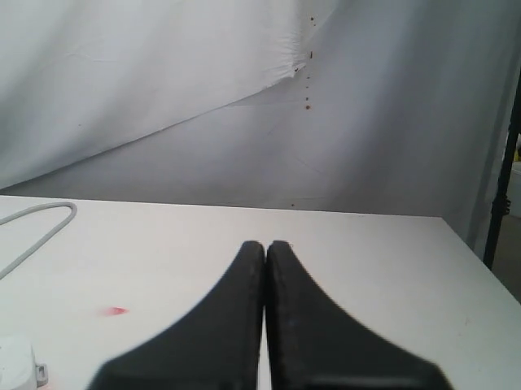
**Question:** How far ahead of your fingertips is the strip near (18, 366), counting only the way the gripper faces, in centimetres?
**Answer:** 15.5 cm

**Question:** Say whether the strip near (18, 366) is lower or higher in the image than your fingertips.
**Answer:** lower

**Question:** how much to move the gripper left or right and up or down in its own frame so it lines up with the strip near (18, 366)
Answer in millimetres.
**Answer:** left by 195 mm / down by 185 mm

